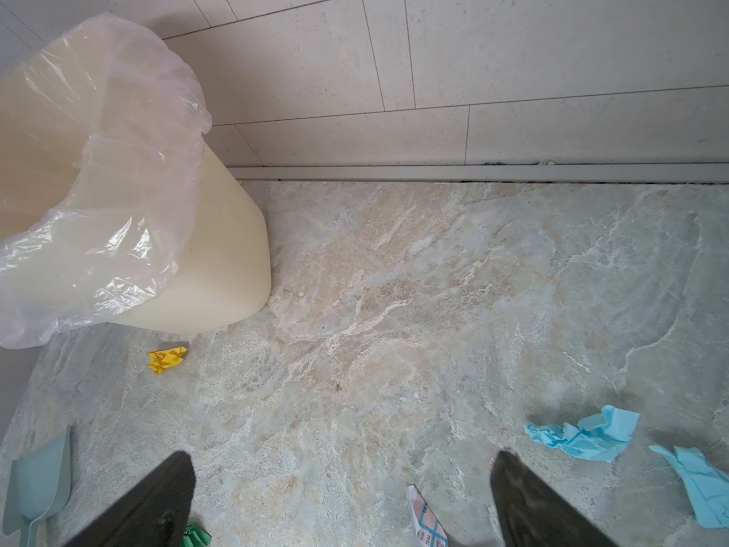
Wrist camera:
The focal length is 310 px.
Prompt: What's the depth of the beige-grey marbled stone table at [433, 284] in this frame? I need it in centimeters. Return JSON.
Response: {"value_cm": 38.2}

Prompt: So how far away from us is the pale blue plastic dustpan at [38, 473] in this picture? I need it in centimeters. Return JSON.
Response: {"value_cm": 42.9}

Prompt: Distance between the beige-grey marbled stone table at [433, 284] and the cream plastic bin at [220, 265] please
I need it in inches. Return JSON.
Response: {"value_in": 10.0}

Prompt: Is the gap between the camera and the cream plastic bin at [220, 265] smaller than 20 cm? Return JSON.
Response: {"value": false}

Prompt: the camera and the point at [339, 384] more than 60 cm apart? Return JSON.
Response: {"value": false}

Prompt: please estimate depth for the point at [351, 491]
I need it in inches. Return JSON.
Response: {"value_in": 12.8}

